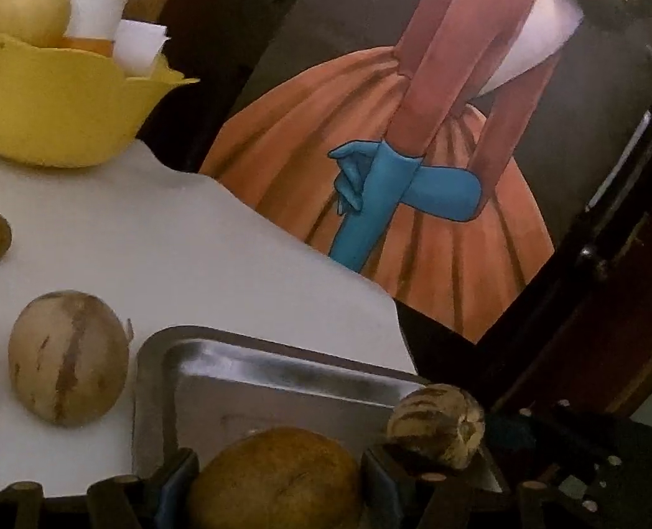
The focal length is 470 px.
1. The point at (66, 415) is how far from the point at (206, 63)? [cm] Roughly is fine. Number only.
60
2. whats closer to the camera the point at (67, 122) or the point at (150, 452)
point at (150, 452)
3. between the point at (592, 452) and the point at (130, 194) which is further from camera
point at (130, 194)
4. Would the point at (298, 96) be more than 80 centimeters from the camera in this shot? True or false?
False.
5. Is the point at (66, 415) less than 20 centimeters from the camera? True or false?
True.
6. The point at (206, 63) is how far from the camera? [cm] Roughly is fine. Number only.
61
